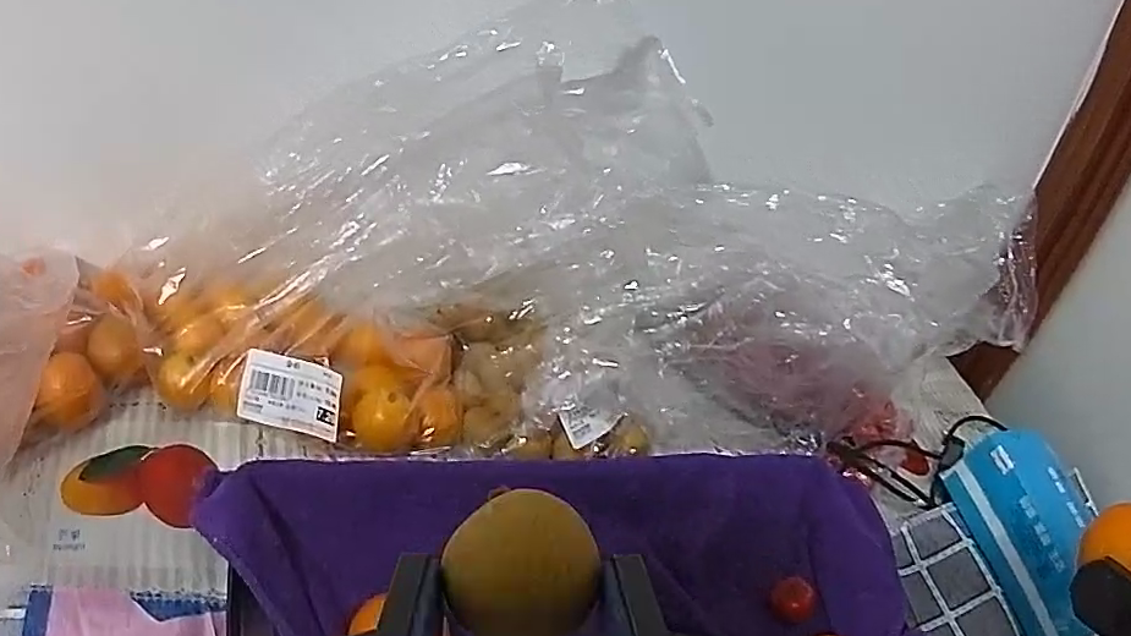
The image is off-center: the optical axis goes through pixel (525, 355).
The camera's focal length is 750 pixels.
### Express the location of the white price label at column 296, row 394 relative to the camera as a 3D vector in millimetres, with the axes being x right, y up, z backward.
(-110, -5, -367)

